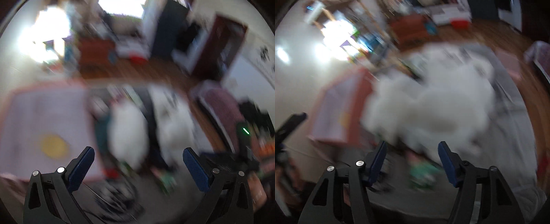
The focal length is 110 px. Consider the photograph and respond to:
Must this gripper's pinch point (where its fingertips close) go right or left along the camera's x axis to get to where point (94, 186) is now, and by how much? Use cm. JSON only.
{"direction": "left", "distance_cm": 11.6}

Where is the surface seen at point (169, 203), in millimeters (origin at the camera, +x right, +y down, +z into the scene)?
(101, 275, 241)

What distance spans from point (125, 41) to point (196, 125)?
2025mm

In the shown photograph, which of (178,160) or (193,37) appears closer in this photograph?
(178,160)

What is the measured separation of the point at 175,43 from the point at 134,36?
1.20 metres

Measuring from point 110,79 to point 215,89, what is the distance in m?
1.42

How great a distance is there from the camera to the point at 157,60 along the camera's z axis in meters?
2.36

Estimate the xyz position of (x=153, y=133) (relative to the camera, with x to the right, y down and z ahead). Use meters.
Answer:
(0.060, 0.061, 0.385)

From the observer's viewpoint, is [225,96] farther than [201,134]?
Yes

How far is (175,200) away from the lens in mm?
248

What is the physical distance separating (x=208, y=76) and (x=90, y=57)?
297.7 centimetres

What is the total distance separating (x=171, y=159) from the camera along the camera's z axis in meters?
0.35

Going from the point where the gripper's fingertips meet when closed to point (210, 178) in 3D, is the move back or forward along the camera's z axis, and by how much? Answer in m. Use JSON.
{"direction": "back", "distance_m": 0.077}

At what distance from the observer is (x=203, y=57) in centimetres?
199.4

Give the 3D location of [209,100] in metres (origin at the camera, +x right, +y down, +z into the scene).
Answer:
(1.030, -0.217, 1.244)

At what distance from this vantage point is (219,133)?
44.79 inches

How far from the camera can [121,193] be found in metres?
0.23

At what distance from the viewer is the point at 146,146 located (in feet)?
1.15

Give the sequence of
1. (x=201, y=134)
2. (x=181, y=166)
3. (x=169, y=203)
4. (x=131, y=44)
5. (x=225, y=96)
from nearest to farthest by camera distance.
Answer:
1. (x=169, y=203)
2. (x=181, y=166)
3. (x=201, y=134)
4. (x=225, y=96)
5. (x=131, y=44)

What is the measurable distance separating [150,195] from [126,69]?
1636 millimetres

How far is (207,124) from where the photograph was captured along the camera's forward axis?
123.6 cm

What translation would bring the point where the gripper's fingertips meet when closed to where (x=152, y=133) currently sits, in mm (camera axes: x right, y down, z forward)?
(55, 29, 251)

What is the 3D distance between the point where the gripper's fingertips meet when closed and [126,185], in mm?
206

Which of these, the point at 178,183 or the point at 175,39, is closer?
the point at 178,183

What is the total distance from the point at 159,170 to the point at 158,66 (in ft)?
7.19

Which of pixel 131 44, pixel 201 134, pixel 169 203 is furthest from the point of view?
pixel 131 44

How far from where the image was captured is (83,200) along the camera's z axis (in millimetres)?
186
